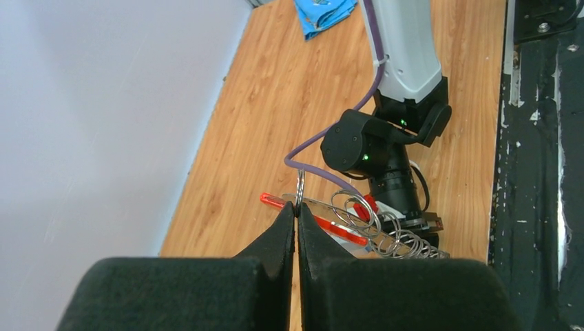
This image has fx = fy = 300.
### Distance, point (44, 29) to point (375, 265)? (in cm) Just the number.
81.5

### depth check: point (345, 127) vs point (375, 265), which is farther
point (345, 127)

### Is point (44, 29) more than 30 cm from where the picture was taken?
Yes.

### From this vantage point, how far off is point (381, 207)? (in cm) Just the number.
35.1

